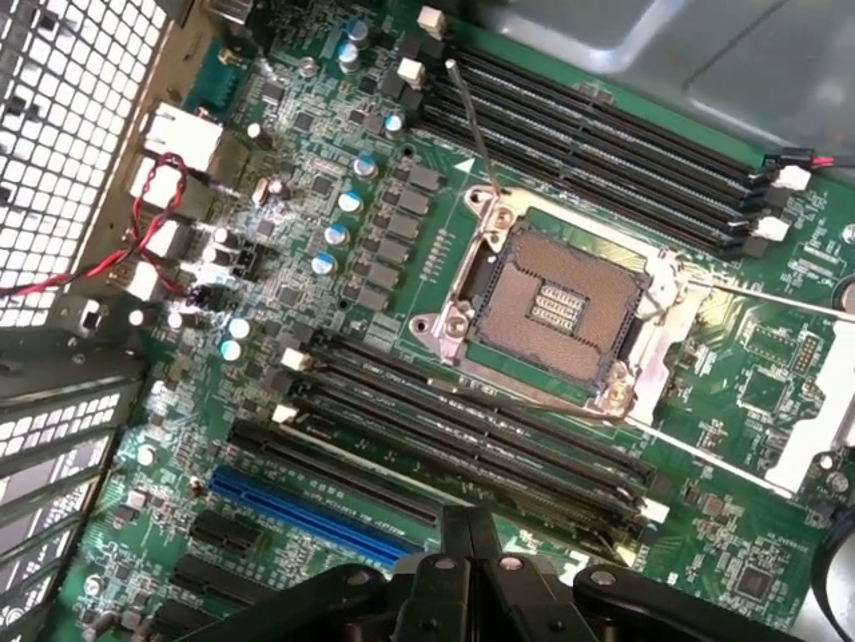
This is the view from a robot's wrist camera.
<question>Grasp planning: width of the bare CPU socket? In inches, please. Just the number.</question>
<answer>2.2</answer>
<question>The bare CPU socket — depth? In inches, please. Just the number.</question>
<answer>8.4</answer>
